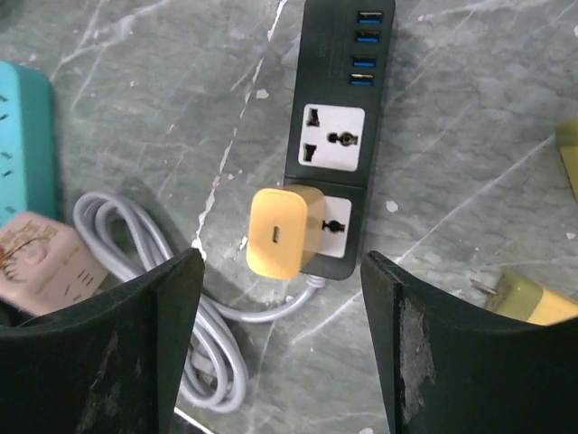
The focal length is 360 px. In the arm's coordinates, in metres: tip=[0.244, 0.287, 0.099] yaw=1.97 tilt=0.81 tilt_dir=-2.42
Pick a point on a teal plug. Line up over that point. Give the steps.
Teal plug: pixel (27, 135)
Spot straight below the gripper: (300, 246)
Gap right in the picture ≈ -0.231 m
Gap up in the picture ≈ 0.062 m
Picture right, in the arm's axes = (cos(yaw), sin(yaw)) = (cos(1.97), sin(1.97)) = (-0.389, 0.921)
Picture up, in the arm's axes = (-sin(yaw), cos(yaw)) = (-0.921, -0.389)
Move = gap right × picture right + gap up × picture up = -0.231 × (-0.389, 0.921) + 0.062 × (-0.921, -0.389) = (0.033, -0.237) m
Target = tip + move = (0.244, 0.287) + (0.033, -0.237) = (0.277, 0.050) m
Length of the move = √(0.033² + (-0.237)²) = 0.239 m
Lined up to begin with (within 0.02 m)? 0.239 ≥ 0.02, so no
